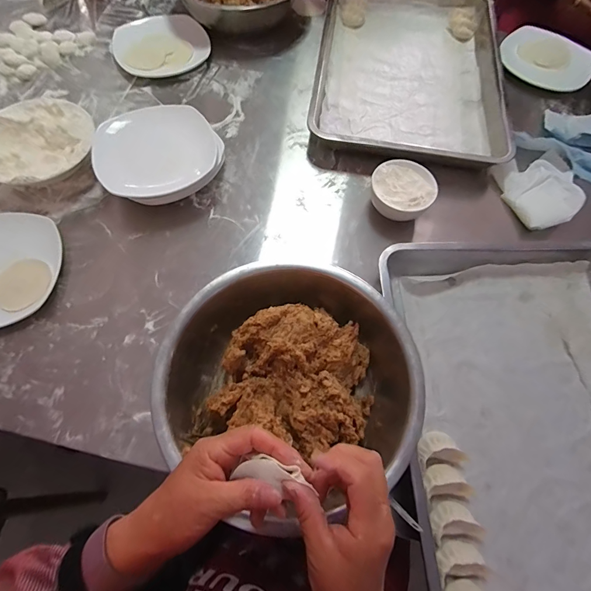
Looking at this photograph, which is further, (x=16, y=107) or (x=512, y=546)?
(x=16, y=107)

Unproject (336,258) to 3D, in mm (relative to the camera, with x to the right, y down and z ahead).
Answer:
(61, -55, 544)

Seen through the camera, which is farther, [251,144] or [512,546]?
[251,144]

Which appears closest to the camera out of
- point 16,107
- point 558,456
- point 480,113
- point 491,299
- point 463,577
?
point 463,577

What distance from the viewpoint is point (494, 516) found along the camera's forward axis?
40.3 cm

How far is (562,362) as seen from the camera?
0.47 meters

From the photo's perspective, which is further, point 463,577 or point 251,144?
point 251,144

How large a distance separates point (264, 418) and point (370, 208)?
368 millimetres

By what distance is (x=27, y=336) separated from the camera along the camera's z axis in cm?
47.2

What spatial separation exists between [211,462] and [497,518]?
0.34 m

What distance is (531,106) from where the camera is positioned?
2.197ft

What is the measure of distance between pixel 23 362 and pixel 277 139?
1.646 feet

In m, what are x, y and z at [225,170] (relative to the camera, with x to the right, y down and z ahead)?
(-0.116, -0.205, 0.599)

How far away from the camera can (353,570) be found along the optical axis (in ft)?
0.78

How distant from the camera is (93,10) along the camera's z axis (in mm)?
754

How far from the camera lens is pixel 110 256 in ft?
1.75

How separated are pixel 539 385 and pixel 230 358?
38.7 cm

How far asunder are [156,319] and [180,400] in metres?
0.14

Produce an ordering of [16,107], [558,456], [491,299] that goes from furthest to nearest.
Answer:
[16,107], [491,299], [558,456]

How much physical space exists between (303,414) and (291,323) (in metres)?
0.10

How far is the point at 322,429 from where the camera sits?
15.18 inches

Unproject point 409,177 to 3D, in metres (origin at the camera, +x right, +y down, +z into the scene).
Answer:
(0.172, -0.178, 0.551)

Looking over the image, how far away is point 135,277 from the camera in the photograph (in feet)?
1.70
